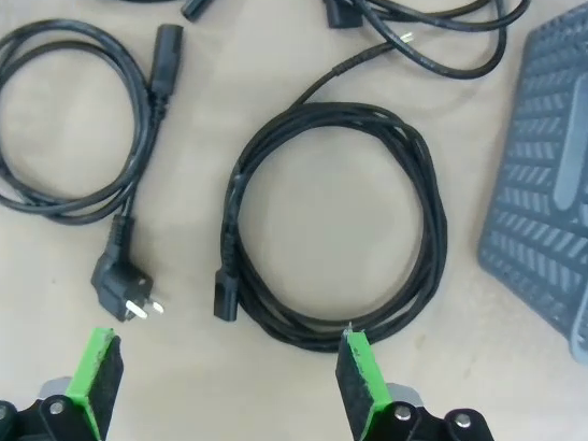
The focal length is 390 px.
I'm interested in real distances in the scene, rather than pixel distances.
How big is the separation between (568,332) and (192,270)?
0.23 meters

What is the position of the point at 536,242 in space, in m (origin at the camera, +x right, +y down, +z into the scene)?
(0.141, 0.012, 0.198)

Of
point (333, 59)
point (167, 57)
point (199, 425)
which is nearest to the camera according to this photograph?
point (167, 57)

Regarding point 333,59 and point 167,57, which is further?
point 333,59

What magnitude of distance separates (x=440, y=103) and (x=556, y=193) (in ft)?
0.33

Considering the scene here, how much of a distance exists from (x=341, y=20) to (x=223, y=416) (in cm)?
30.4

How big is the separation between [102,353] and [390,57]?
239mm

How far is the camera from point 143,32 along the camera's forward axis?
23.2cm

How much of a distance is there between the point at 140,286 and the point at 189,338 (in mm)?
60

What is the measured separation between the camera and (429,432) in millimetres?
87

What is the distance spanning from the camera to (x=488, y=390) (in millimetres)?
295

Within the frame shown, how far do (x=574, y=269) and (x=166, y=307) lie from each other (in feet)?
0.85

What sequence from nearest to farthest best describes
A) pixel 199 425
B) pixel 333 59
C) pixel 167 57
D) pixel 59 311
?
pixel 167 57
pixel 333 59
pixel 59 311
pixel 199 425

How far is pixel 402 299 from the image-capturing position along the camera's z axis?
0.26 metres

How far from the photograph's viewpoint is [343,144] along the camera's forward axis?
253 mm

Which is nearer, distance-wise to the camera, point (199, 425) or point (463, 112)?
point (463, 112)

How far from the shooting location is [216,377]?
27.9cm

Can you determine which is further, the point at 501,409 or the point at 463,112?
the point at 501,409

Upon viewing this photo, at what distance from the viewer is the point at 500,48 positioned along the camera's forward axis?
227 mm

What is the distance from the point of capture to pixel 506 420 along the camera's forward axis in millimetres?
304

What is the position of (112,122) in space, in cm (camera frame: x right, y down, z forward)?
(-12.3, -6.8, 24.1)

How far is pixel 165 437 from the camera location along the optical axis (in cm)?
28.9

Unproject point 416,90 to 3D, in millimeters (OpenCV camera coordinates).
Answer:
(83, -88, 248)
